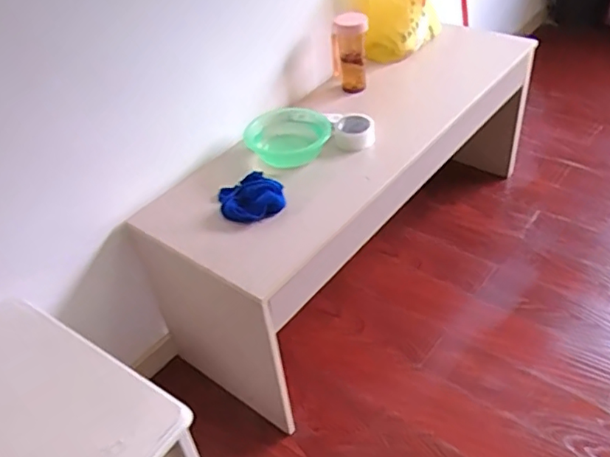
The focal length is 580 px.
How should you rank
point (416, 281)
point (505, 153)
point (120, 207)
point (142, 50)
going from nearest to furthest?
point (142, 50)
point (120, 207)
point (416, 281)
point (505, 153)

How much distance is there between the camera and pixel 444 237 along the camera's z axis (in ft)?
5.95

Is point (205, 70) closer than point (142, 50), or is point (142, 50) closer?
point (142, 50)

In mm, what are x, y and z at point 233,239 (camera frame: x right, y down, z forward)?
(-152, 23, 1234)

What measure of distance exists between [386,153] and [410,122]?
136 mm

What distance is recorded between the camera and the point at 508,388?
1403 millimetres

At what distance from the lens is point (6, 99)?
907 millimetres

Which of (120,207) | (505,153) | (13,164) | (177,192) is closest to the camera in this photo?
(13,164)

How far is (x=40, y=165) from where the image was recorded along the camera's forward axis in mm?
1118

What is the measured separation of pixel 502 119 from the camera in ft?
5.94

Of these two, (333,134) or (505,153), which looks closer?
(333,134)

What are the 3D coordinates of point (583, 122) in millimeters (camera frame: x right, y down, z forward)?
(1105, -419, 2300)

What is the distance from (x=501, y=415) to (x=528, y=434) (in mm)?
70

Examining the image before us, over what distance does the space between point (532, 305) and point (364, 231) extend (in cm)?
61.9

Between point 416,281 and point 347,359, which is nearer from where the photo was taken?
point 347,359

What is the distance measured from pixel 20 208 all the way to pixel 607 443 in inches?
52.47

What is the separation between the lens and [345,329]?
5.027ft

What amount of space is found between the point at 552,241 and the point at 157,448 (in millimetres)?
1397

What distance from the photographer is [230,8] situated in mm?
1444

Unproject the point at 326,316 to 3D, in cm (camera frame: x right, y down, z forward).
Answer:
(5.7, 23.5, 154.6)

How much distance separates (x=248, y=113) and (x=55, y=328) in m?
0.89

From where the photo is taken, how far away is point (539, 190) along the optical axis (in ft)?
6.55

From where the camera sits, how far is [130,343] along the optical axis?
1.44 m
